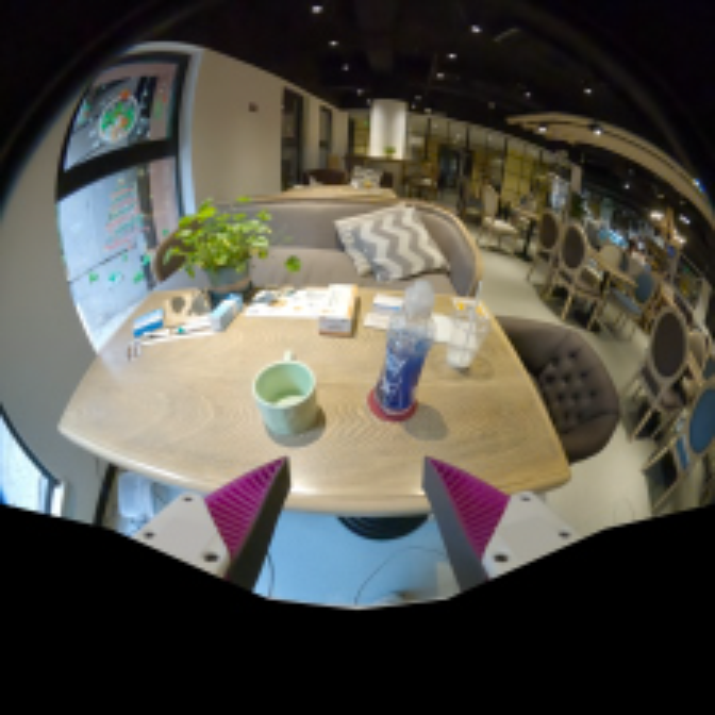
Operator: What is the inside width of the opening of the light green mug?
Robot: 93 mm
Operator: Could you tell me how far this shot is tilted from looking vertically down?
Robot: 48 deg
